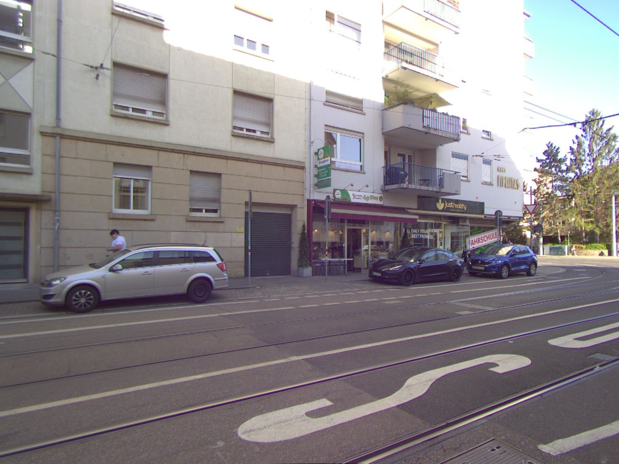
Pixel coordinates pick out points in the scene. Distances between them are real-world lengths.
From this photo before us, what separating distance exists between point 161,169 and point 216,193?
2150 mm

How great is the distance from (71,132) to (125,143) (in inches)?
59.2

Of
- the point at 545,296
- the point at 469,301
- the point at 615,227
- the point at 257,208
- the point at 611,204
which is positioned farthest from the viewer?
the point at 611,204

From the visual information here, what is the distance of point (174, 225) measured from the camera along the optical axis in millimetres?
13791

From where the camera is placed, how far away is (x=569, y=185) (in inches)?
2208

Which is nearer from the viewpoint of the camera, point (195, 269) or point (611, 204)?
point (195, 269)

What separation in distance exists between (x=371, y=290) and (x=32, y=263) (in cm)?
1032

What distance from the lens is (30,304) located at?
9.30m

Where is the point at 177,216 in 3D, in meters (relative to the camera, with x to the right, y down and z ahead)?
(-4.75, -0.55, 13.87)

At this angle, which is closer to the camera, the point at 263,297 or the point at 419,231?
the point at 263,297

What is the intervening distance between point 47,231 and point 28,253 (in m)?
0.77

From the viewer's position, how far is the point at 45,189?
1182cm

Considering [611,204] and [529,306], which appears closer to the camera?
[529,306]

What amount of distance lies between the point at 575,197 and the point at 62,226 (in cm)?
5997

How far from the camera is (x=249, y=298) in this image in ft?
35.5

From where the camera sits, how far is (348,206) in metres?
17.5

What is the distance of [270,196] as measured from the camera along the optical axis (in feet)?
51.8

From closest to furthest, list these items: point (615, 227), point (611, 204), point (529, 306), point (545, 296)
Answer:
point (529, 306)
point (545, 296)
point (615, 227)
point (611, 204)

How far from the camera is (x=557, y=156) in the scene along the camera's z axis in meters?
57.5

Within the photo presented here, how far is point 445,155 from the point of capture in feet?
71.4

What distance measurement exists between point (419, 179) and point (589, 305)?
46.7ft

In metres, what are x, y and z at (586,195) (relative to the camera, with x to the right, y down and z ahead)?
(46.04, -5.90, 61.97)

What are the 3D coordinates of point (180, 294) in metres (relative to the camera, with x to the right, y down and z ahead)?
(-3.70, 1.73, 11.00)
